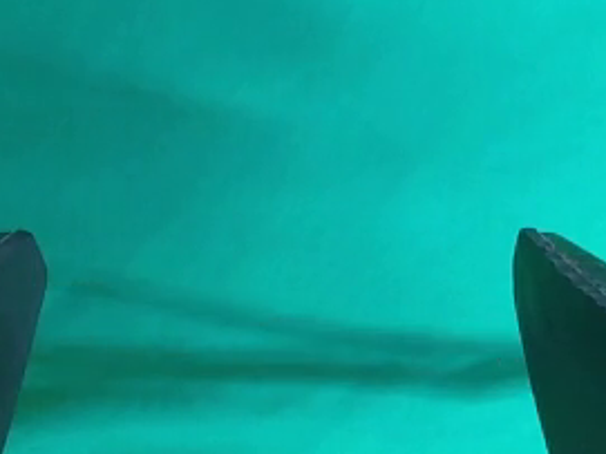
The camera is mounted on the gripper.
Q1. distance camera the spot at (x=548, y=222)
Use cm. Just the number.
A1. 23.6

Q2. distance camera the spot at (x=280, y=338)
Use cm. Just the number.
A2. 21.9

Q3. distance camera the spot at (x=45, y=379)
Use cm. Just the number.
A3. 19.9

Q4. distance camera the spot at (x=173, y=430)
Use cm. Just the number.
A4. 21.9

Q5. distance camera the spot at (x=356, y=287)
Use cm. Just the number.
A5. 22.1

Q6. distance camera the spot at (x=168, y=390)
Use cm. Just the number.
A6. 21.3

